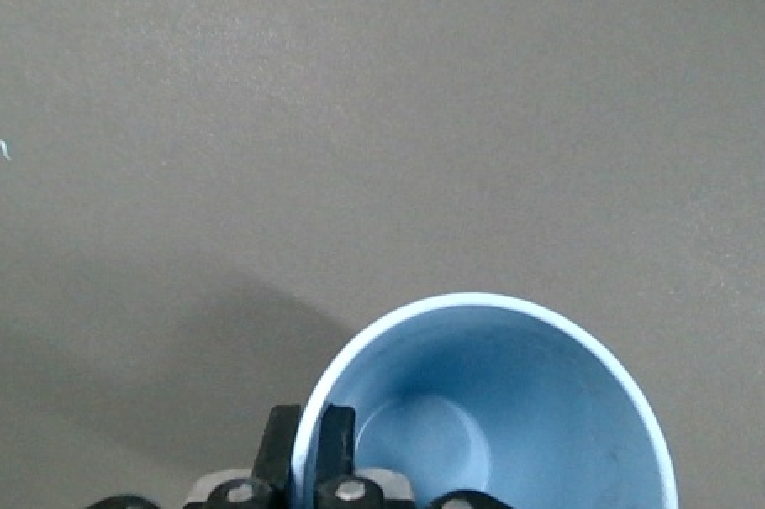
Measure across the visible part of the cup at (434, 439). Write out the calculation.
Physical size ≈ 8.0 cm
Endpoints: (296, 437), (664, 444)
Size in pixels = √((664 - 296)² + (444 - 437)²) = 368 px
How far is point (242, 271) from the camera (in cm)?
26.2
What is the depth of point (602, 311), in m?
0.256
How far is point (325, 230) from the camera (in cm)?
26.3
